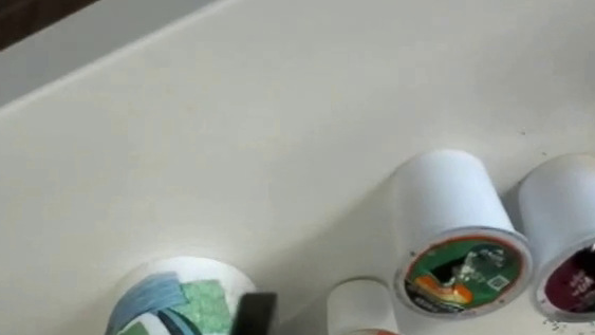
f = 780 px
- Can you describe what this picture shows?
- A few white single-serve pods with colourful lids and an item with a blue and green pattern sit on a pale surface, with some dark specks at the right.
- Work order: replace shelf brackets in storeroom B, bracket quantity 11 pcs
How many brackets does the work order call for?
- The work order calls for 11 pcs.
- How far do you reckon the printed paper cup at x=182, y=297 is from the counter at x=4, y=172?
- approximately 0.074 metres
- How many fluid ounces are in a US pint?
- 16 fluid ounces
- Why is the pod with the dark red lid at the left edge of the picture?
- The pod with the dark red lid is actually at the right edge.
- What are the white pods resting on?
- A pale, flat surface
